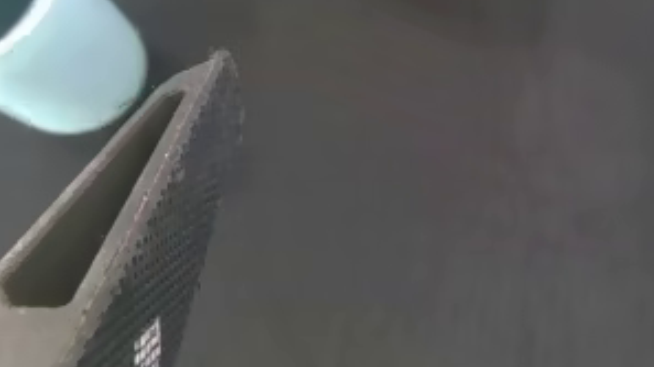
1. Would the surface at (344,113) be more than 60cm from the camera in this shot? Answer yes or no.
no
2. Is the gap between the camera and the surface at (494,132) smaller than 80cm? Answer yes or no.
yes
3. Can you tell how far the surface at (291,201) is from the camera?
The surface at (291,201) sits 34.6cm from the camera.
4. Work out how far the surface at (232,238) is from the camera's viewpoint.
The surface at (232,238) has a depth from the camera of 34.7cm.
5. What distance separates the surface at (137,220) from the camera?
In this image, the depth of the surface at (137,220) is roughly 9.6cm.
